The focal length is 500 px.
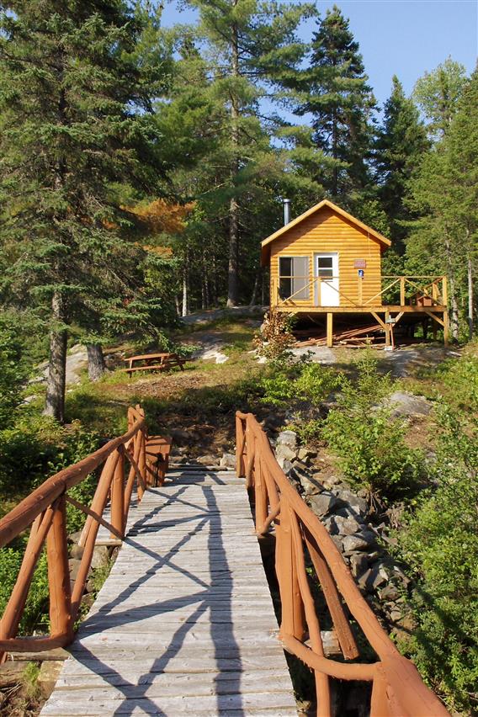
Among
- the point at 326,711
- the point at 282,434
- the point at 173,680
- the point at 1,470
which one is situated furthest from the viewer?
the point at 282,434

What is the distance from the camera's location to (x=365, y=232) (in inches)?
844

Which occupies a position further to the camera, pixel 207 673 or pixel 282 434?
pixel 282 434

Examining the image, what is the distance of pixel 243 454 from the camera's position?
346 inches

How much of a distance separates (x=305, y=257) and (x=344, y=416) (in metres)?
13.0

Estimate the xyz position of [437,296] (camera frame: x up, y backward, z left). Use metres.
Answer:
(2.52, -20.58, -8.08)

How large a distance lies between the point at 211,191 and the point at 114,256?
46.7ft

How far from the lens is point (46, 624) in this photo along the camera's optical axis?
5.72 meters

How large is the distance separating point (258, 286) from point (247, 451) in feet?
101

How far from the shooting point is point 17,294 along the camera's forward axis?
394 inches

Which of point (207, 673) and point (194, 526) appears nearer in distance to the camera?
point (207, 673)

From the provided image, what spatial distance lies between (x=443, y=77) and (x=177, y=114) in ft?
74.4

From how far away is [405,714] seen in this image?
158 centimetres

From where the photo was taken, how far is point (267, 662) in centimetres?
323

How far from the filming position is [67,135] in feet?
33.3

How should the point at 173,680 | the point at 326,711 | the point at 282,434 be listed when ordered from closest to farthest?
the point at 326,711 < the point at 173,680 < the point at 282,434

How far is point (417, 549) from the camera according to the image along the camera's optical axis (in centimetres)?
656

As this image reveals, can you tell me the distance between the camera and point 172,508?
22.1 ft

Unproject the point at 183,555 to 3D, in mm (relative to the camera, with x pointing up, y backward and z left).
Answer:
(-1979, -5062, 553)

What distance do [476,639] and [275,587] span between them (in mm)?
2375

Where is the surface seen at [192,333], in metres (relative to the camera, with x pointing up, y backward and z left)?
(1.14, -23.17, 2.14)

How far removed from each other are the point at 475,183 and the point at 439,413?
2284 cm

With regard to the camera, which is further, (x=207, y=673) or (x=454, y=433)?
(x=454, y=433)
